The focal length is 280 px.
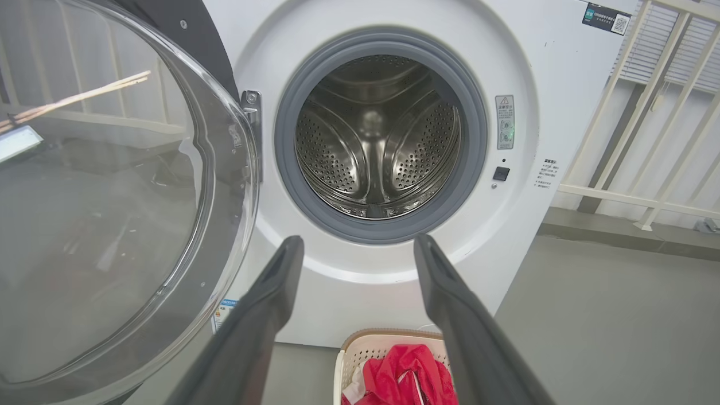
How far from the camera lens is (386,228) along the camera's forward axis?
1.684ft

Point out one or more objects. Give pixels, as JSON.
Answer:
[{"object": "drum", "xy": [378, 147]}]

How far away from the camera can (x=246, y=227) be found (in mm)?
295

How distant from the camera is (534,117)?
15.67 inches

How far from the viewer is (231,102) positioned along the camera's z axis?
239 mm

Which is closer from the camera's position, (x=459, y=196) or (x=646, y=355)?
(x=459, y=196)

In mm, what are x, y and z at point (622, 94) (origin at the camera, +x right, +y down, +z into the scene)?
(1116, -457, 1134)

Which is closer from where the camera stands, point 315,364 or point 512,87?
point 512,87

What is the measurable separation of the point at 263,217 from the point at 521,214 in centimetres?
43.7

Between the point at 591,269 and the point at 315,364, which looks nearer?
the point at 315,364

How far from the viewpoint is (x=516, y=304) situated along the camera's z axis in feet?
2.85

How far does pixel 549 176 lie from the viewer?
1.418 ft

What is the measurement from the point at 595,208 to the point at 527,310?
0.96m

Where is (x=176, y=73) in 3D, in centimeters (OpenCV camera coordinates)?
(-16.1, -11.3, 23.5)

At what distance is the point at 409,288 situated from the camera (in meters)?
0.53

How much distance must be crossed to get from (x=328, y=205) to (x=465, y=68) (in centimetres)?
30.9

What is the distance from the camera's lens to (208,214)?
330 millimetres

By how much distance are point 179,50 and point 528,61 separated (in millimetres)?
401
